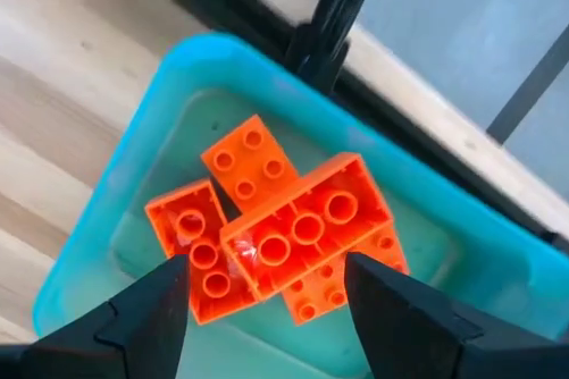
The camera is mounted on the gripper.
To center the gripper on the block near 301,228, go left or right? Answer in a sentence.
Measured against the claw, the block near 301,228 lies right.
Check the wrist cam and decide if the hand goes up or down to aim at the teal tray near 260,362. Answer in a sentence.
In the wrist camera frame, the gripper points at the teal tray near 260,362 by going down.
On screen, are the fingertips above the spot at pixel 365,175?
No.
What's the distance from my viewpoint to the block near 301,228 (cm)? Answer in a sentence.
The block near 301,228 lies at roughly 15.6 cm from the camera.
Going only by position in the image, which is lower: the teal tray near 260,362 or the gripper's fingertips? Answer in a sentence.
In the image, the teal tray near 260,362 appears lower than the gripper's fingertips.
